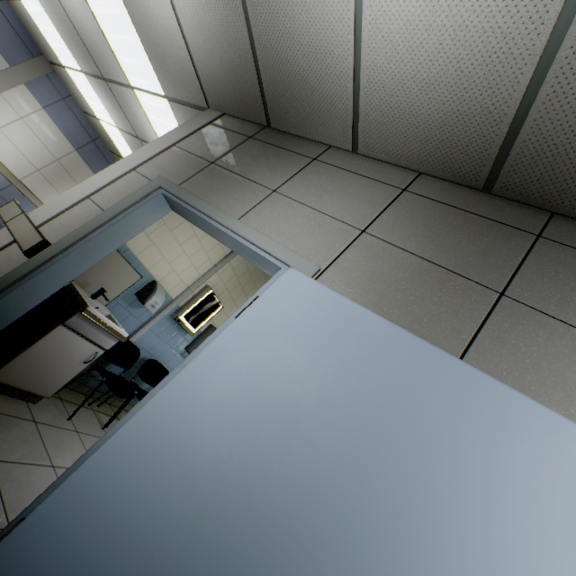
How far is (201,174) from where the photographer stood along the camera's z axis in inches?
101

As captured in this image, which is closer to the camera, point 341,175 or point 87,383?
point 341,175

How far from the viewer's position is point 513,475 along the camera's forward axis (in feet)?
2.87

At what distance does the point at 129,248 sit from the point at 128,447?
101 inches

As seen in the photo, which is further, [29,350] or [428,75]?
[29,350]

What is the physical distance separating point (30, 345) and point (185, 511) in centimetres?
231

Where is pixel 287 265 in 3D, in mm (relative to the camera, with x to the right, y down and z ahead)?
(-3, -140, 1760)

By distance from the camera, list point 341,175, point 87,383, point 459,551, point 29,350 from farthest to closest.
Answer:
1. point 87,383
2. point 29,350
3. point 341,175
4. point 459,551

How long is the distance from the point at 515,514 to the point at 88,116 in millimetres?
9619

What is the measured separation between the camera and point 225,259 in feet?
14.3

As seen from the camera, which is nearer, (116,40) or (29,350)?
(29,350)

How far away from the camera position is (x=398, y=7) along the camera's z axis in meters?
1.52

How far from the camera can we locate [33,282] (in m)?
2.12

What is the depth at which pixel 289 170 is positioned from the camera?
2377 mm

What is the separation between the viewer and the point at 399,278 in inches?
62.8

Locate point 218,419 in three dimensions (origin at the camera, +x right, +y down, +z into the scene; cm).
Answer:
(-29, 54, 119)

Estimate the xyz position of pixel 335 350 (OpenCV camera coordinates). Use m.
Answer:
(0.21, 0.27, 1.26)

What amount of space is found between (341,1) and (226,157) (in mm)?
1405

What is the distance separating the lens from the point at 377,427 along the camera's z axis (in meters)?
1.04

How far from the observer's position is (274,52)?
87.7 inches

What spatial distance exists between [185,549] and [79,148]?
9.35 meters

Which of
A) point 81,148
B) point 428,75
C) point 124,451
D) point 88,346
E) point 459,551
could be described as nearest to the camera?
point 459,551

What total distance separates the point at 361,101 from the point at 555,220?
142 centimetres
